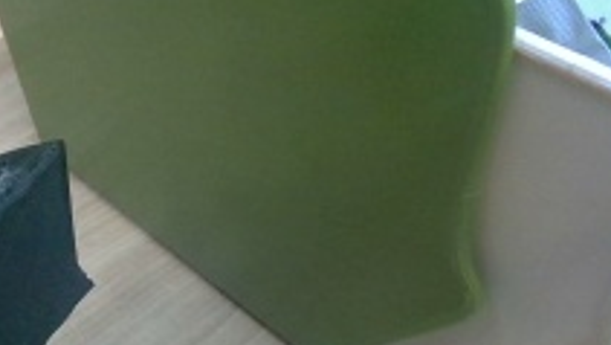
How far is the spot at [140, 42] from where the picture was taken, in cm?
13
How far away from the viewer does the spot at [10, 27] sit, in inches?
7
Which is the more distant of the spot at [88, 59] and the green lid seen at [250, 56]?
spot at [88, 59]
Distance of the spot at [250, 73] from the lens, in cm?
11
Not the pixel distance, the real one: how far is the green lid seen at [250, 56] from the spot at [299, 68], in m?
0.01
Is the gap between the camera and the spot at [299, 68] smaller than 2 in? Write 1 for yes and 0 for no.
0
